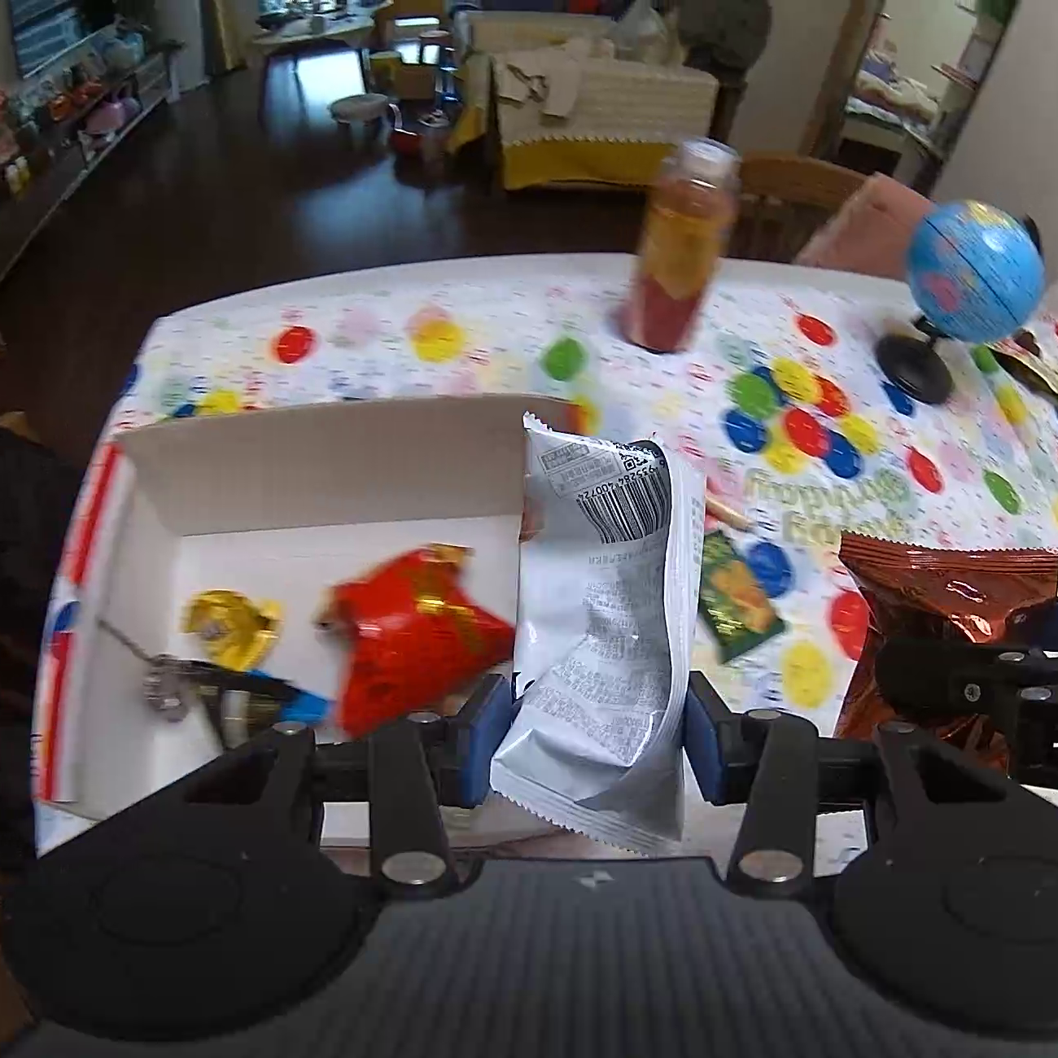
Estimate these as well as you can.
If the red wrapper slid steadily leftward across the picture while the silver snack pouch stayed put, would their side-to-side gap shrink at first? no
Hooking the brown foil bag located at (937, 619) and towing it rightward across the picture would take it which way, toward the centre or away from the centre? away from the centre
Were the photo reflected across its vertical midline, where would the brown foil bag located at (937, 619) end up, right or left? left
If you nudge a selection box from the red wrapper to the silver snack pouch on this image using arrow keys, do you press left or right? right
